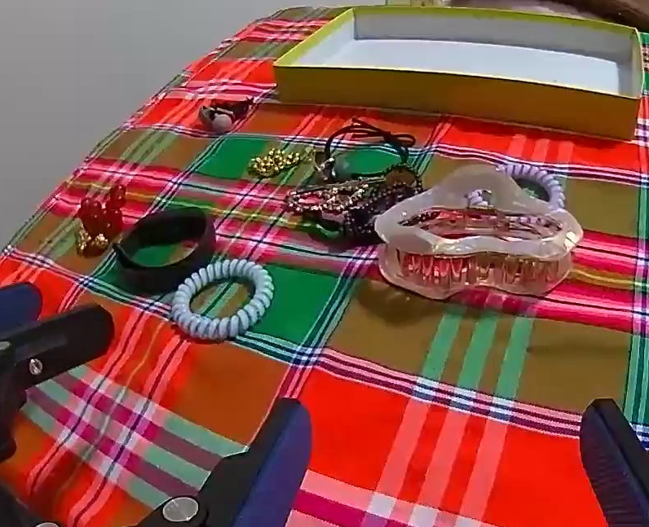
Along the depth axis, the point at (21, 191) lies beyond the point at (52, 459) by 0.70 meters.
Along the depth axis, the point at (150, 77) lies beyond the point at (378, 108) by 0.62 meters.
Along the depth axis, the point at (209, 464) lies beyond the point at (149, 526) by 0.12 meters.
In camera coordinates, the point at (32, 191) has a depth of 0.92 meters.
